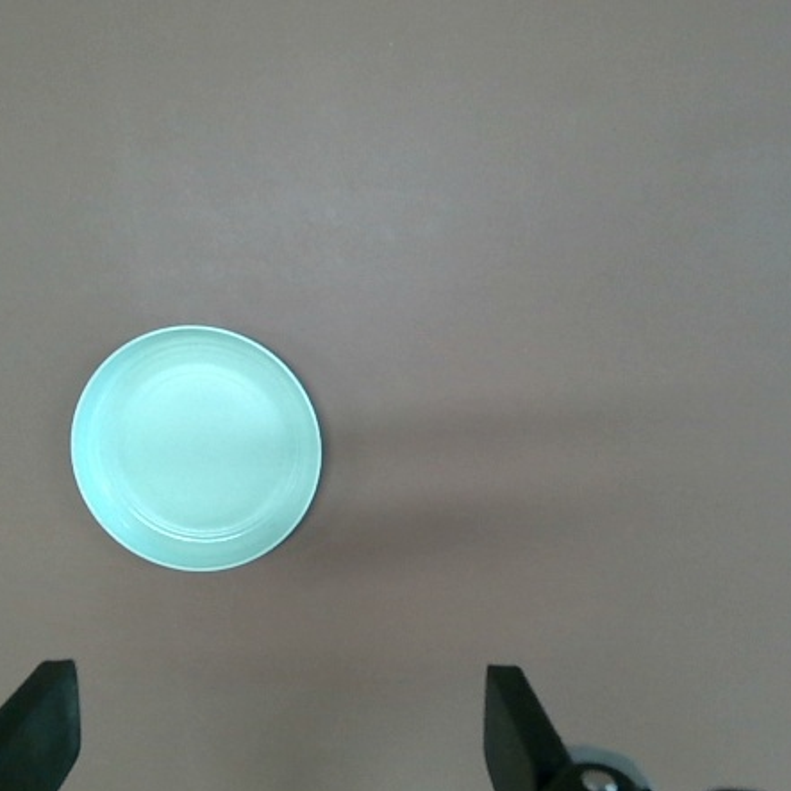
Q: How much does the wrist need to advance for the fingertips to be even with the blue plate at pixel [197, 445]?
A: 40.3 cm.
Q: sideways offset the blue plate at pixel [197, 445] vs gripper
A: Left 9.7 cm.
